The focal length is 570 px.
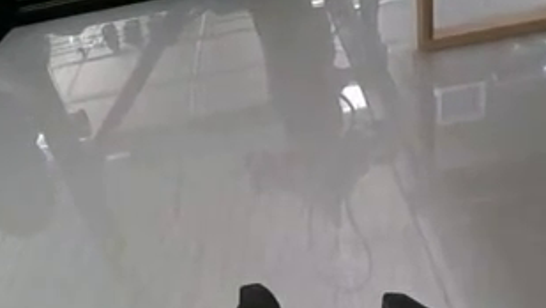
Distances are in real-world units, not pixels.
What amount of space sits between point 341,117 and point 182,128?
0.121 m

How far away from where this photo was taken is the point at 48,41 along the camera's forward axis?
666mm

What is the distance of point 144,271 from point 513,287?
190mm

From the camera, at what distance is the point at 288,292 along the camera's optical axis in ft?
0.912

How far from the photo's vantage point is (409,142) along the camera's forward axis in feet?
1.210

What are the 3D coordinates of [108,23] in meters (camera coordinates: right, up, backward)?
(-0.192, 0.150, -0.683)

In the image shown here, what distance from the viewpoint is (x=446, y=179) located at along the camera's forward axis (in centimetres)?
33.1

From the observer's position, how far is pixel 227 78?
19.52 inches

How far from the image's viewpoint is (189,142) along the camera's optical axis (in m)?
0.416

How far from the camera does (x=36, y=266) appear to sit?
32.6 cm

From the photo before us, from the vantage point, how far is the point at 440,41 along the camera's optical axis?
479 millimetres

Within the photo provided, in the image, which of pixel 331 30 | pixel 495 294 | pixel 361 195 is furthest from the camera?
pixel 331 30

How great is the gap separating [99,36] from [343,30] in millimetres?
283

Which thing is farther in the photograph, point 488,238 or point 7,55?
point 7,55

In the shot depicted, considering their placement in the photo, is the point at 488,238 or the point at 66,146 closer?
the point at 488,238

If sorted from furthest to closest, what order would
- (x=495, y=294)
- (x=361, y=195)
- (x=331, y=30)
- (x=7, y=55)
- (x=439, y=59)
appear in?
(x=7, y=55)
(x=331, y=30)
(x=439, y=59)
(x=361, y=195)
(x=495, y=294)

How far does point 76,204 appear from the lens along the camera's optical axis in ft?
1.226

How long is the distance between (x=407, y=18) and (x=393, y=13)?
2.2cm

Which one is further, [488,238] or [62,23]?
[62,23]

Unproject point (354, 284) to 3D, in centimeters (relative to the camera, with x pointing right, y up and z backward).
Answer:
(4.0, -6.5, -27.5)

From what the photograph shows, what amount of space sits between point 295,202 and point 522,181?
0.427ft

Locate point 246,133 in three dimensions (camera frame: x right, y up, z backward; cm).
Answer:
(-1.9, 1.4, -41.4)

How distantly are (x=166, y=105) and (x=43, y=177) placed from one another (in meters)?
0.116
